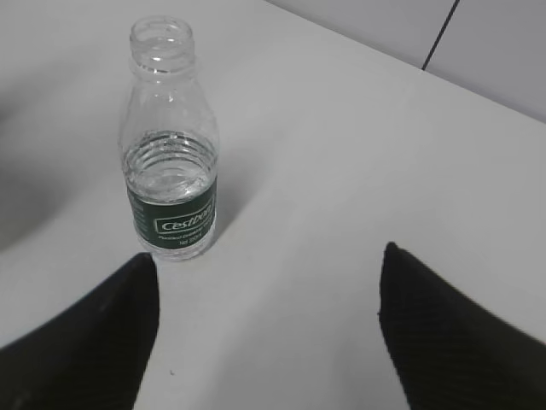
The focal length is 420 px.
What's the approach distance from the fingertips to the bottle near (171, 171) in centimeters? No need to be exact.
The approach depth from the fingertips to the bottle is about 12 cm.
What left-right shift would put the TCP in line with the bottle in centimeters? No need to be exact.
Compared with the fingertips, the bottle sits off to the side by 5 cm left.
